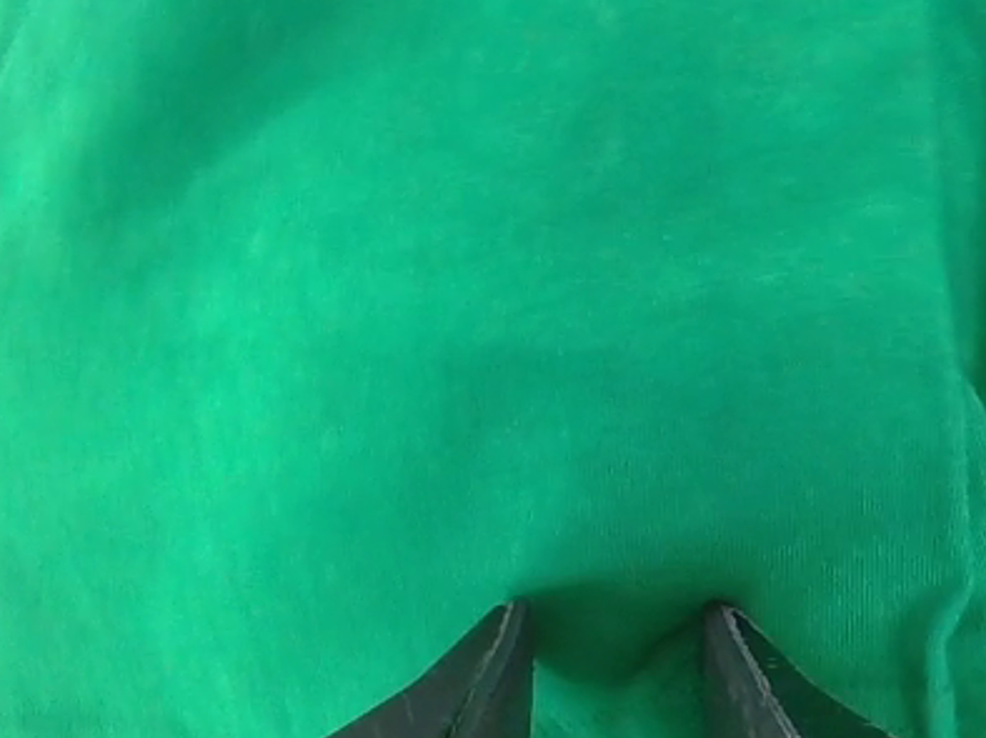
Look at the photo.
Input: How far are the tips of the gripper jaws from the green cloth at <316, 276>?
Output: 66 mm
